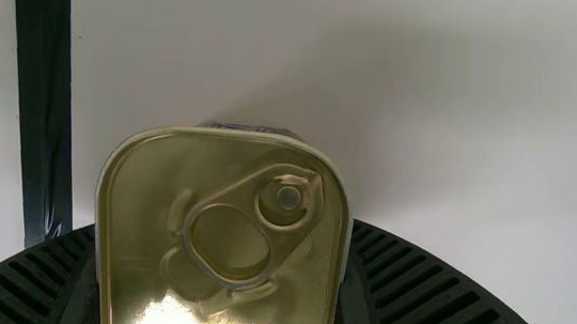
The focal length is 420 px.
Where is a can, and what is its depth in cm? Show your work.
Pixel: (222, 224)
Edges: (100, 291), (337, 291)
Apparent size = 337 - 100 = 237 px
Actual size ≈ 5.3 cm
Depth = focal length × actual size / apparent size = 420 × 5.3 / 237 = 9.4 cm
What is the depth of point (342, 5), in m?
0.130
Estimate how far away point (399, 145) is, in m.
0.140
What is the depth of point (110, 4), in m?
0.134
